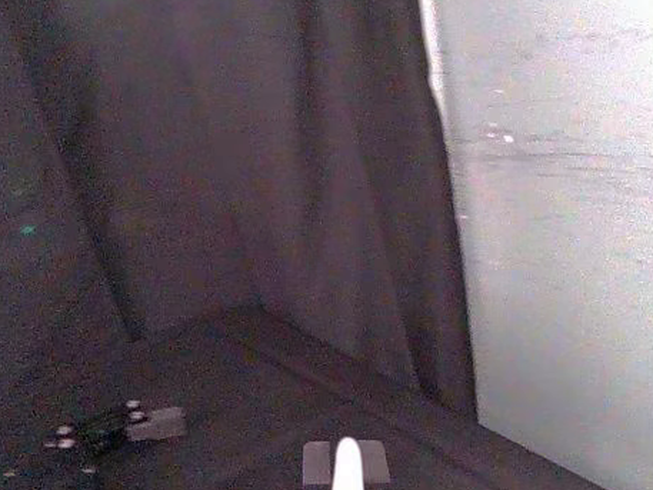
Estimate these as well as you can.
From the lens, pixel column 493, row 270 is about 816 mm away.
The depth of pixel column 379, row 200 is 822 mm.
Depth-wise, of pixel column 382, row 412 and pixel column 426, row 197, the nearer is pixel column 382, row 412.
The Euclidean distance from pixel column 493, row 270 to pixel column 379, row 200 measures 192 mm.
